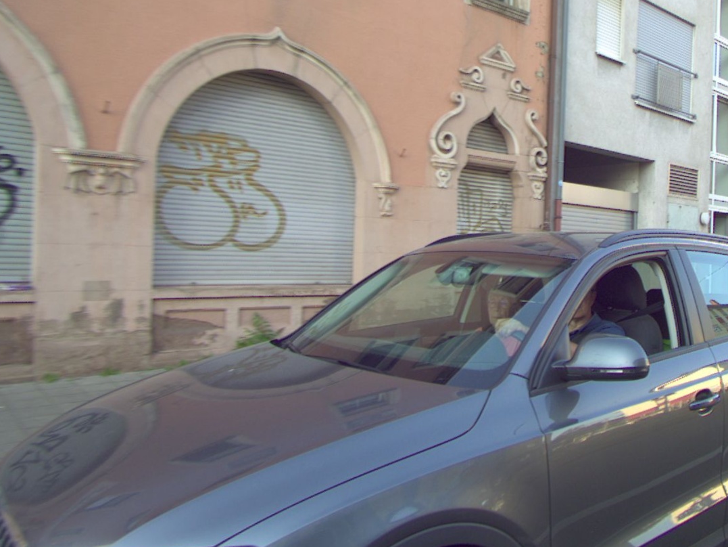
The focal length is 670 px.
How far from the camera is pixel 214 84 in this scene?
8.04m

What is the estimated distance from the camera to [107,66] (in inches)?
283

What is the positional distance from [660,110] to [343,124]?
7.24 m

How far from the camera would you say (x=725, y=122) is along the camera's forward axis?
15.8m

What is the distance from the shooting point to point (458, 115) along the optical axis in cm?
959

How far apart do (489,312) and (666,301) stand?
115 cm

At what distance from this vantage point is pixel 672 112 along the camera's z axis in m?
12.7

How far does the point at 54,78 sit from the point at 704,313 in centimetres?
627

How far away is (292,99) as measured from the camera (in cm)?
855

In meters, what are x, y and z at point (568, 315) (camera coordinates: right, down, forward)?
(1.33, 0.26, 4.25)

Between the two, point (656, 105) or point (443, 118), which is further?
point (656, 105)

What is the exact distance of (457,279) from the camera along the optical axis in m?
2.88

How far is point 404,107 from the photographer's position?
9111 millimetres

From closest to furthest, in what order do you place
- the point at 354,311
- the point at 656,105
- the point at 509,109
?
the point at 354,311
the point at 509,109
the point at 656,105

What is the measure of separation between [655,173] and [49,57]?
10419 millimetres

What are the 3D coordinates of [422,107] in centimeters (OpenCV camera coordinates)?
(84, -222, 926)

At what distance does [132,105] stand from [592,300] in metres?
5.79

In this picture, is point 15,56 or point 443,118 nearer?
point 15,56

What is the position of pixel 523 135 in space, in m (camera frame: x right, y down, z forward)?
(2.52, -2.08, 10.30)

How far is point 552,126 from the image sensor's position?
10492mm

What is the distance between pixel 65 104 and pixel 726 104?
49.4ft

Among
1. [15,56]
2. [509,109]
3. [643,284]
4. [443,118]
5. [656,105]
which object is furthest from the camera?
[656,105]

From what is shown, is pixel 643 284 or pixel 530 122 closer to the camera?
pixel 643 284
